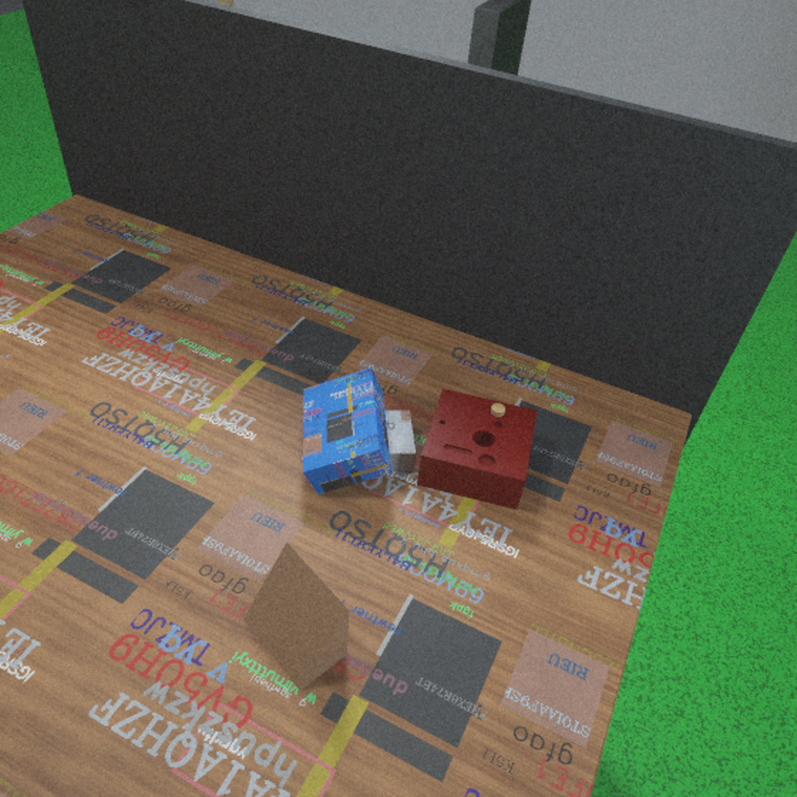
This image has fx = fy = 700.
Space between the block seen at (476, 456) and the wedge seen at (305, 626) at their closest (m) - 0.198 m
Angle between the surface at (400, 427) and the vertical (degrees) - 90°
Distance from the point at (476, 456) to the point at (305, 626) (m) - 0.277 m
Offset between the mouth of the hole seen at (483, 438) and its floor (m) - 0.020 m
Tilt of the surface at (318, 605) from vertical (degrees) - 35°
